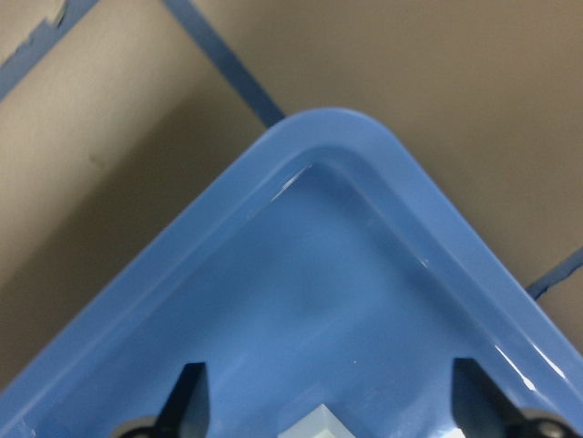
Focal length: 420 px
| depth to the point at x=54, y=361 | 18.5 cm |
| depth at the point at x=240, y=80 | 18.7 cm |
| lens-to-point at x=486, y=106 distance | 19.3 cm |
| the point at x=479, y=88 depth | 19.1 cm |
